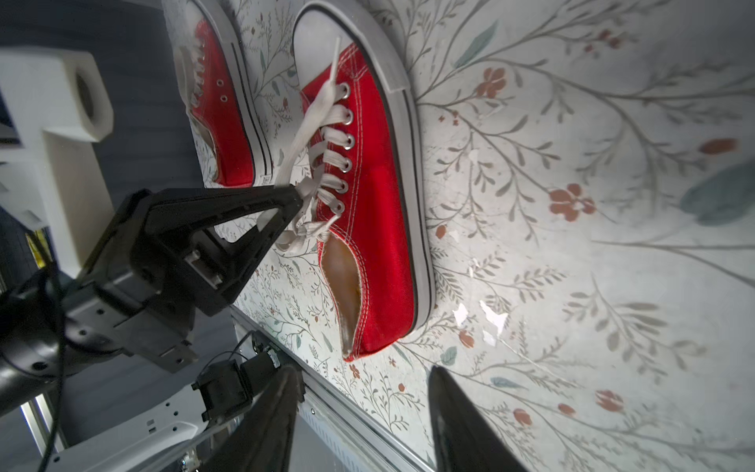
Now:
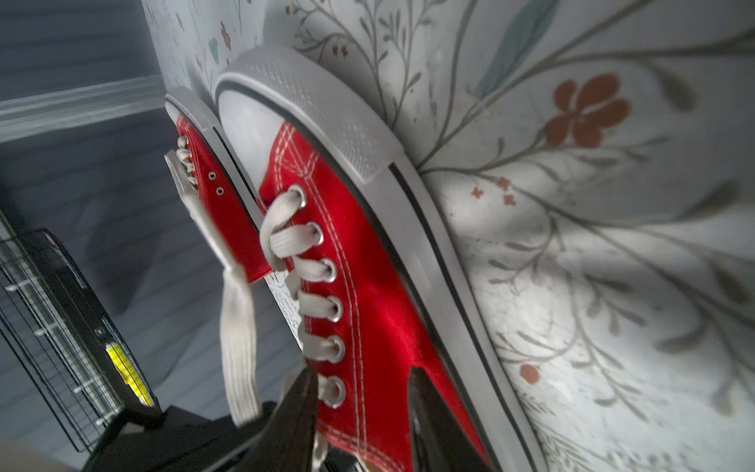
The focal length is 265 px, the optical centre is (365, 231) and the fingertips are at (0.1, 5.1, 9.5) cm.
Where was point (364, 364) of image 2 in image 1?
[358, 198]
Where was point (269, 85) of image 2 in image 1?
[349, 19]
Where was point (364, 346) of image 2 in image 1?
[359, 189]
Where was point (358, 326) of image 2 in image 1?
[358, 178]
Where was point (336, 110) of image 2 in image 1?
[383, 50]
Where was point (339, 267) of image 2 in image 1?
[356, 141]
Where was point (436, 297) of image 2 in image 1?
[407, 175]
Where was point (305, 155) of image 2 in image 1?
[359, 66]
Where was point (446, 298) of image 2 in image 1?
[411, 174]
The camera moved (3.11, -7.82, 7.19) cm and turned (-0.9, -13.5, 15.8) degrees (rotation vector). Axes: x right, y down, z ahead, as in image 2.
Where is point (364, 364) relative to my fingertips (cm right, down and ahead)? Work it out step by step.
Same point in image 1: (358, 198)
Lens distortion: small, but non-square pixels can throw off triangulation
Depth by eye ~ 10.5 cm
Right of the camera ~ 0.0 cm
Down from the camera ~ 4.9 cm
From the fingertips = (right, down, depth) - fingertips = (0.0, 4.9, 10.5) - (0.1, 5.1, 9.5) = (-0.1, -0.2, 1.0) cm
Would closing now pinch that exact spot? maybe
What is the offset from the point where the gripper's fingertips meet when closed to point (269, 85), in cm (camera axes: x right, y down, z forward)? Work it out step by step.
Same point in image 1: (349, 19)
Lens distortion: small
Corrected for the turn = (349, 19) rotated by (0.9, 13.5, -15.8) degrees = (353, 19)
Shift in x = 353 - 269 = 84 px
Pixels from centre = 353 - 365 = -12 px
Depth = (focal length * move right - pixels from centre * move ahead) / shift = (265 * 3.11 - (-12) * 7.19) / 84 = (824.15 - (-86.28)) / 84 = 910.43 / 84 = 10.8 cm
Right of the camera ~ -3.9 cm
Down from the camera ~ -5.5 cm
From the fingertips = (right, down, depth) - fingertips = (-3.9, -5.5, 10.8) - (0.1, 5.1, 9.5) = (-4.0, -10.6, 1.3) cm
Would closing now pinch that exact spot? no
